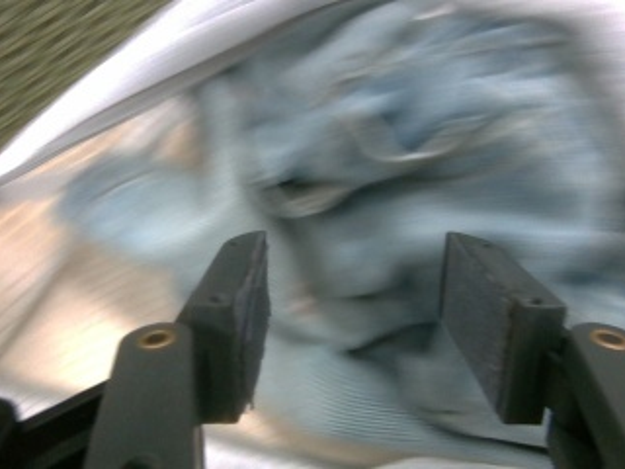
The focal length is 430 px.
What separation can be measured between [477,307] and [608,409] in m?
0.031

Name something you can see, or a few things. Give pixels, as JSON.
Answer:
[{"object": "garment", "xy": [409, 147]}]

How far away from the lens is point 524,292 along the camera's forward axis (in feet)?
0.239

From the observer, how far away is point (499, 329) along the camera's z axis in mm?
74

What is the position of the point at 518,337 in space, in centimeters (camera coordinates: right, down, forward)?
(3.4, 1.7, 7.0)

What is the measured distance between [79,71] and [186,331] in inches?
10.12

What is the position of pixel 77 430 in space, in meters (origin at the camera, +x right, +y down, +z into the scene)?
(-0.035, 0.029, 0.063)

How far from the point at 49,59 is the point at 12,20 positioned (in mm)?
27

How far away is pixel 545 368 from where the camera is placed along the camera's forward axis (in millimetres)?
70

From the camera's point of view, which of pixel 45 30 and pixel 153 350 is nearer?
pixel 153 350

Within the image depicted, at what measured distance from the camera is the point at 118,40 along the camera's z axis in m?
0.274

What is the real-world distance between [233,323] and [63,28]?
9.92 inches

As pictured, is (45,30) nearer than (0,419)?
No

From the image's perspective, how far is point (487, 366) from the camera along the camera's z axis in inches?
3.07

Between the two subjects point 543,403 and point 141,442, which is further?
point 543,403

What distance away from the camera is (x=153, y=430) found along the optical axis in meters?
0.051

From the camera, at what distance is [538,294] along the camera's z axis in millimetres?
72

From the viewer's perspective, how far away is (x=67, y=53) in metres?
0.251
